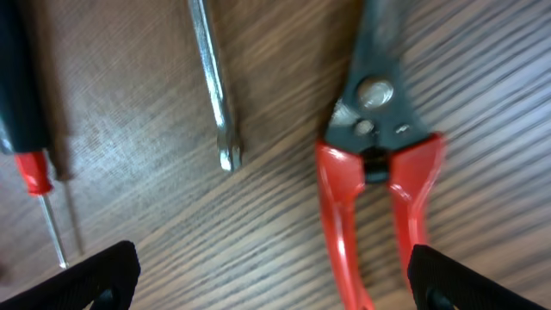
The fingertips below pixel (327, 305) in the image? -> No.
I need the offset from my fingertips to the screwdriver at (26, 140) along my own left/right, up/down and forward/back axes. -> The move is 0.111 meters to the left, 0.025 meters up and 0.042 meters forward.
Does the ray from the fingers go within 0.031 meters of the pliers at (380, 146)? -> No.
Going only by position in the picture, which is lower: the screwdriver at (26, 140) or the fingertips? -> The fingertips are lower in the picture.
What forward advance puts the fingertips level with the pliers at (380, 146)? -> Approximately 0.032 meters.
